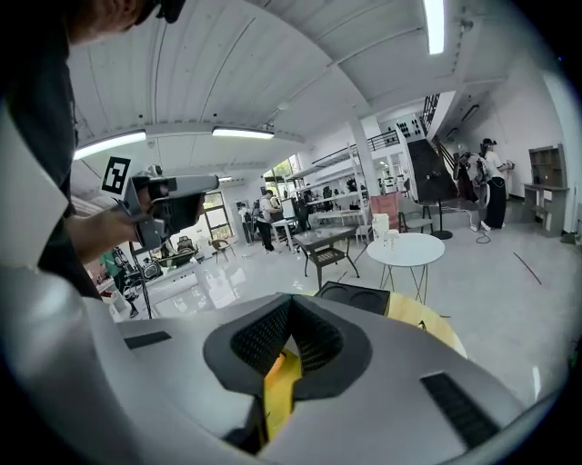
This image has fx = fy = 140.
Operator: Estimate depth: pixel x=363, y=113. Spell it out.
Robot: seven feet
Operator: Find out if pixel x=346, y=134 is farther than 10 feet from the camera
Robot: yes
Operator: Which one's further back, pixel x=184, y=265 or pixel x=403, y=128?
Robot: pixel x=403, y=128
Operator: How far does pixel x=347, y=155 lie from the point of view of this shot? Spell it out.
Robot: nine feet
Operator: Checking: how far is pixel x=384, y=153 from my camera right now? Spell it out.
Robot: twenty-one feet
